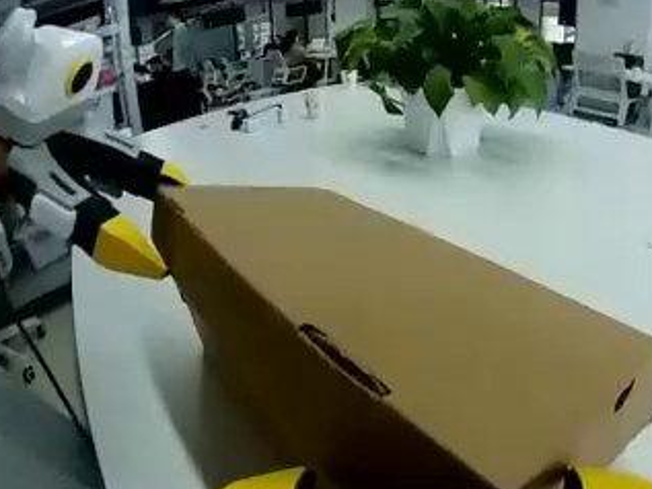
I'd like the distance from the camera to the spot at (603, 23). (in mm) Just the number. 4144
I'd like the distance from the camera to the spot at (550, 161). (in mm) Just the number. 686
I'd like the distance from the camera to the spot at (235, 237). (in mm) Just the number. 207
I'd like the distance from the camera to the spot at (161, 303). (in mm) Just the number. 443
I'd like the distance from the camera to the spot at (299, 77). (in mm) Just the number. 5602
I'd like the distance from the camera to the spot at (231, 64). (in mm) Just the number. 6075
